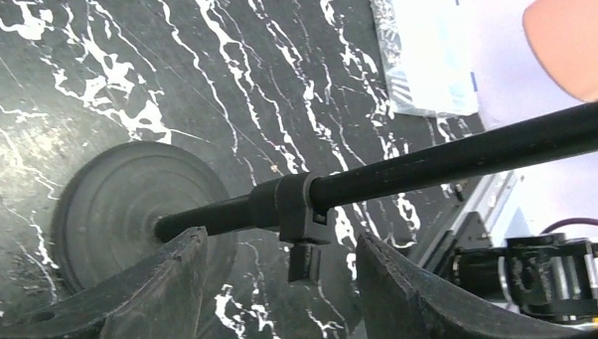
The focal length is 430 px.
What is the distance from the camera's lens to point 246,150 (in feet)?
1.102

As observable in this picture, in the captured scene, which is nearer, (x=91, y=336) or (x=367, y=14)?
(x=91, y=336)

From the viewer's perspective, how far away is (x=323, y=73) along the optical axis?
1.384 feet

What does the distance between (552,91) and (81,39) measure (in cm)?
61.5

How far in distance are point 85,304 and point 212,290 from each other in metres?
0.214

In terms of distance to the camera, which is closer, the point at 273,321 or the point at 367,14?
the point at 273,321

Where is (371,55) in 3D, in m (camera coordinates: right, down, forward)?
(0.080, -0.127, 0.488)

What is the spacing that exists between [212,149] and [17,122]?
124mm

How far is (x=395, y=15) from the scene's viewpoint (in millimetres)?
485

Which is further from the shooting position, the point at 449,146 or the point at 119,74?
the point at 119,74

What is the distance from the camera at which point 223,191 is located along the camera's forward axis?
312 millimetres

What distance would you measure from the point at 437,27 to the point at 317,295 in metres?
0.363

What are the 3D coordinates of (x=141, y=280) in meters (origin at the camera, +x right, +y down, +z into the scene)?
(-0.036, 0.025, 0.095)

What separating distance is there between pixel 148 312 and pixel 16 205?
180 millimetres

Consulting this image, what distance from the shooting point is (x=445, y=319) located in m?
0.073

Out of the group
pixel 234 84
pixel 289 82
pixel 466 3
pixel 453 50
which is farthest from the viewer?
pixel 466 3

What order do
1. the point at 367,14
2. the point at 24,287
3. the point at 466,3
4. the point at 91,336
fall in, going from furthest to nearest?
1. the point at 466,3
2. the point at 367,14
3. the point at 24,287
4. the point at 91,336

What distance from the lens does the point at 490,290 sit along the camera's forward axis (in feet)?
1.508

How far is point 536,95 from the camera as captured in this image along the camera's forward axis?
0.640 m

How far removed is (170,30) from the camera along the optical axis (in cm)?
31.0

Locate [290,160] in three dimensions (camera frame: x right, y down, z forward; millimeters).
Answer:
(-7, -7, 367)

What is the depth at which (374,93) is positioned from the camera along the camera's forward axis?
1.569 ft

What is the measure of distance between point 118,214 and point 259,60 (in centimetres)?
17.9
